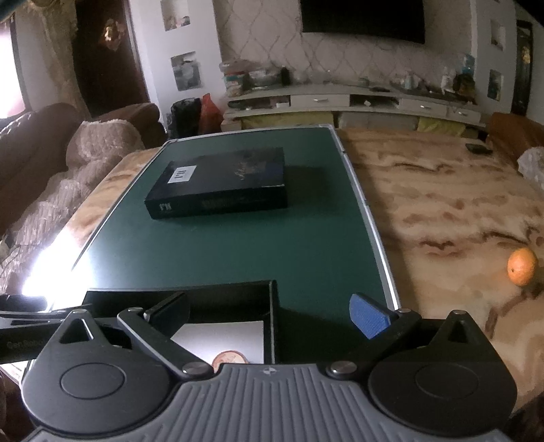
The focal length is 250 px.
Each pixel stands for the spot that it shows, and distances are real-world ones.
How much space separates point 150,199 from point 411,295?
45.4 cm

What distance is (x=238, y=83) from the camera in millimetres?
1666

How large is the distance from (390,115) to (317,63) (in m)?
0.723

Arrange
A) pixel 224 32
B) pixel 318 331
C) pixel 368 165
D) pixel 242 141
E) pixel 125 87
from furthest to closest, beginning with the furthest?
pixel 125 87
pixel 224 32
pixel 242 141
pixel 368 165
pixel 318 331

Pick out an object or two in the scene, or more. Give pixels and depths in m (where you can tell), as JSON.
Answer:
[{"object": "marbled tabletop", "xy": [442, 211], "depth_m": 0.409}, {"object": "orange", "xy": [522, 270]}, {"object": "book", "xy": [221, 184], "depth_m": 0.434}]

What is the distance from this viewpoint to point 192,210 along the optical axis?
44.2 centimetres

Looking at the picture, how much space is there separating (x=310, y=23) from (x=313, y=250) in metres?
1.928

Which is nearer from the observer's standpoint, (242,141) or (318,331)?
(318,331)

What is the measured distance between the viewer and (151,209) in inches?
17.45

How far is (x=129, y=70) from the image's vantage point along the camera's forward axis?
1778 mm

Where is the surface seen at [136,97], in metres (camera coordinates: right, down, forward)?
(-1.288, -1.321, 1.949)

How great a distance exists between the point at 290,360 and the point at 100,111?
2808mm

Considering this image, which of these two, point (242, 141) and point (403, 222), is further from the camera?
point (242, 141)

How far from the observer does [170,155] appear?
68.8 cm

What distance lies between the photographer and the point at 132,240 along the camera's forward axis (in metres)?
0.422

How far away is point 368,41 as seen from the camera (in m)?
1.516

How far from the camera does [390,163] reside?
0.552 m

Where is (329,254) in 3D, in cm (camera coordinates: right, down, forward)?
(8.5, 2.9, 35.2)
